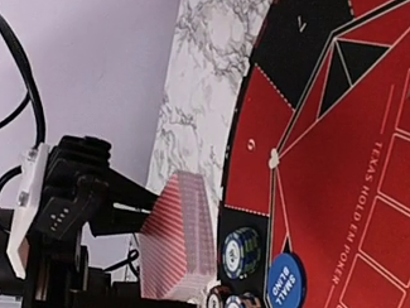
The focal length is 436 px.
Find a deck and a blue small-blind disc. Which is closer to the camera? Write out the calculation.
Deck: at (180, 235), depth ≈ 22.5 cm
Blue small-blind disc: at (284, 284), depth ≈ 30.7 cm
Comparison: 22.5 < 30.7
Answer: deck
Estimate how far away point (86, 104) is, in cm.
72.1
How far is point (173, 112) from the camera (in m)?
0.642
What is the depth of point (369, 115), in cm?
24.9
